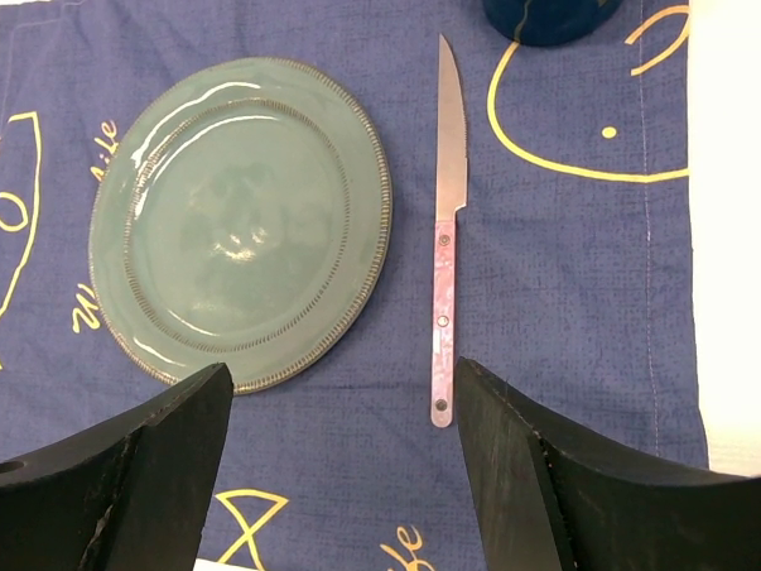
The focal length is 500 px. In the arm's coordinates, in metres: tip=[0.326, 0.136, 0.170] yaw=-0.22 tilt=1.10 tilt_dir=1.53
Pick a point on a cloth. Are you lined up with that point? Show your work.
Cloth: pixel (341, 486)
Going straight down, the gripper lands at: (430, 387)
Gap right in the picture ≈ -0.054 m
Gap up in the picture ≈ -0.055 m
Picture right, in the arm's axes = (cos(yaw), sin(yaw)) = (cos(-0.22), sin(-0.22)) = (0.976, -0.218)
Picture up, in the arm's axes = (-sin(yaw), cos(yaw)) = (0.218, 0.976)
Move = gap right * picture right + gap up * picture up = -0.054 * (0.976, -0.218) + (-0.055) * (0.218, 0.976) = (-0.065, -0.042) m
Target = tip + move = (0.326, 0.136) + (-0.065, -0.042) = (0.261, 0.094) m
Length of the move = sqrt((-0.065)^2 + (-0.042)^2) = 0.077 m
Lined up (within 0.02 m)? 0.077 >= 0.02, so no
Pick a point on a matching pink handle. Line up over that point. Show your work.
Matching pink handle: pixel (446, 228)
Going straight down, the gripper lands at: (430, 387)
Gap right in the picture ≈ 0.013 m
Gap up in the picture ≈ 0.088 m
Picture right, in the arm's axes = (cos(yaw), sin(yaw)) = (cos(-0.22), sin(-0.22)) = (0.976, -0.218)
Picture up, in the arm's axes = (-sin(yaw), cos(yaw)) = (0.218, 0.976)
Move = gap right * picture right + gap up * picture up = 0.013 * (0.976, -0.218) + 0.088 * (0.218, 0.976) = (0.032, 0.083) m
Target = tip + move = (0.326, 0.136) + (0.032, 0.083) = (0.358, 0.219) m
Length of the move = sqrt(0.032^2 + 0.083^2) = 0.089 m
Lined up before moving (within 0.02 m)? 0.089 >= 0.02, so no
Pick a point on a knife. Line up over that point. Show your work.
Knife: pixel (451, 161)
Going straight down, the gripper lands at: (430, 387)
Gap right in the picture ≈ 0.018 m
Gap up in the picture ≈ 0.128 m
Picture right, in the arm's axes = (cos(yaw), sin(yaw)) = (cos(-0.22), sin(-0.22)) = (0.976, -0.218)
Picture up, in the arm's axes = (-sin(yaw), cos(yaw)) = (0.218, 0.976)
Move = gap right * picture right + gap up * picture up = 0.018 * (0.976, -0.218) + 0.128 * (0.218, 0.976) = (0.045, 0.121) m
Target = tip + move = (0.326, 0.136) + (0.045, 0.121) = (0.371, 0.257) m
Length of the move = sqrt(0.045^2 + 0.121^2) = 0.129 m
Lined up before moving (within 0.02 m)? 0.129 >= 0.02, so no
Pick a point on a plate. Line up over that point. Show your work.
Plate: pixel (240, 221)
Going straight down, the gripper lands at: (430, 387)
Gap right in the picture ≈ -0.120 m
Gap up in the picture ≈ 0.109 m
Picture right, in the arm's axes = (cos(yaw), sin(yaw)) = (cos(-0.22), sin(-0.22)) = (0.976, -0.218)
Picture up, in the arm's axes = (-sin(yaw), cos(yaw)) = (0.218, 0.976)
Move = gap right * picture right + gap up * picture up = -0.120 * (0.976, -0.218) + 0.109 * (0.218, 0.976) = (-0.093, 0.133) m
Target = tip + move = (0.326, 0.136) + (-0.093, 0.133) = (0.233, 0.269) m
Length of the move = sqrt((-0.093)^2 + 0.133^2) = 0.162 m
Lined up before moving (within 0.02 m)? 0.162 >= 0.02, so no
